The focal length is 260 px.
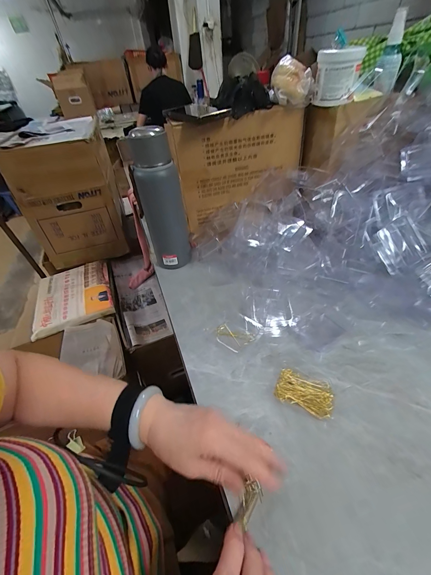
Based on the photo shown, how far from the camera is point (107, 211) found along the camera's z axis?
3.586 feet

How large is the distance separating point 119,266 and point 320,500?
117.5 cm

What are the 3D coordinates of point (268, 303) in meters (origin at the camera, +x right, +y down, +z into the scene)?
(0.097, 0.030, 0.475)

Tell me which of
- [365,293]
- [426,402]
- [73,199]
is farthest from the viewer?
[73,199]

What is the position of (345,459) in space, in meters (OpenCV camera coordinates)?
(0.148, 0.195, 0.294)

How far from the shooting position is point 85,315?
940mm

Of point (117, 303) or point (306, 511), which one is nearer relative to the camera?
point (306, 511)

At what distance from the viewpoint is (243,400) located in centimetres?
35.6

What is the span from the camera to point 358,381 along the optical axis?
363 millimetres

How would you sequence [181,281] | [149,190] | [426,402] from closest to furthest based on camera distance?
1. [426,402]
2. [149,190]
3. [181,281]

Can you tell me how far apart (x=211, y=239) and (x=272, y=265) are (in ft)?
0.49

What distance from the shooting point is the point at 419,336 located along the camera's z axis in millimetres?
409

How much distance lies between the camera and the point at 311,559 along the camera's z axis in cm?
23.8

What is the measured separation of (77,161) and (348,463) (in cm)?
112.2

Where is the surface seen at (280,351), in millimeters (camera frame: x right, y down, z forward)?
(103, 102, 411)

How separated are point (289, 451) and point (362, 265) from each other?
0.33 meters

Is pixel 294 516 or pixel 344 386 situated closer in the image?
pixel 294 516

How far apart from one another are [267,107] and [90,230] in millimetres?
879

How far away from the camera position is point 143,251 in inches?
43.97

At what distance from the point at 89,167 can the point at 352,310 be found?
991mm

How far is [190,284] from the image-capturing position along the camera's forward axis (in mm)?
558

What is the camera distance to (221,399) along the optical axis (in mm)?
363
